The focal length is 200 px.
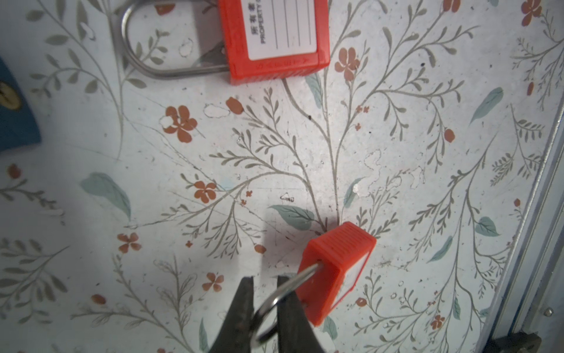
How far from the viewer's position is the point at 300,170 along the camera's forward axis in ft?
0.40

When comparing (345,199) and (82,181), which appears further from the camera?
(345,199)

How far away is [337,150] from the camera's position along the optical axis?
4.81 inches

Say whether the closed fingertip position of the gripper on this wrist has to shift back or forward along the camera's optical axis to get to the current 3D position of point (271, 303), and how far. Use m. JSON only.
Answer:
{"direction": "back", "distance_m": 0.020}

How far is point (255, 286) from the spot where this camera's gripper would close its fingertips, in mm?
46

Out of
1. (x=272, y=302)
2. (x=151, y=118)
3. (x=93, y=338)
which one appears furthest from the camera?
(x=93, y=338)

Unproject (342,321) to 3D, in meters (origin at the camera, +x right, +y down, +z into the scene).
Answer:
(0.063, 0.112, 0.161)

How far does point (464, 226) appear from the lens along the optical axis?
16.2 centimetres

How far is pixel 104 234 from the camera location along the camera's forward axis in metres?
0.11

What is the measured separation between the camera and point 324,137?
0.388 feet

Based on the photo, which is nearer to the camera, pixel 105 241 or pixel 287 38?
pixel 287 38

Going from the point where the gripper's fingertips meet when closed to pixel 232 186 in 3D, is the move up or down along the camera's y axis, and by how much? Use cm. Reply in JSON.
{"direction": "up", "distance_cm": 4.5}

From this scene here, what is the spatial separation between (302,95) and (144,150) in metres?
0.09

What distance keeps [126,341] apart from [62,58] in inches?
5.99

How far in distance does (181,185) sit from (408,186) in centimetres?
15.2

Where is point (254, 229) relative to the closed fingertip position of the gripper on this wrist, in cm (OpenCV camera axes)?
(-0.6, -1.9, 3.0)

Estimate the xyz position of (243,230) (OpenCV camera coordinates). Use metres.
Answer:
(-0.014, 0.033, 0.122)

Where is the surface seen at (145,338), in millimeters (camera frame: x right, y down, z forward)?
(-77, 99, 128)

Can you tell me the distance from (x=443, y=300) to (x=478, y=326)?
0.10 m

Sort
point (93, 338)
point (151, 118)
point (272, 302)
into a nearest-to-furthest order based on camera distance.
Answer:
1. point (272, 302)
2. point (151, 118)
3. point (93, 338)

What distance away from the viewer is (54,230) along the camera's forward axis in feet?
0.33

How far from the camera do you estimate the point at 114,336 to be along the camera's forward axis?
0.403 ft

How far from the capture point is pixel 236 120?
10.6 cm

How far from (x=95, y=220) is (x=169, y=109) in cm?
6.8

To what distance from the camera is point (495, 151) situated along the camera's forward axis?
14.9 cm
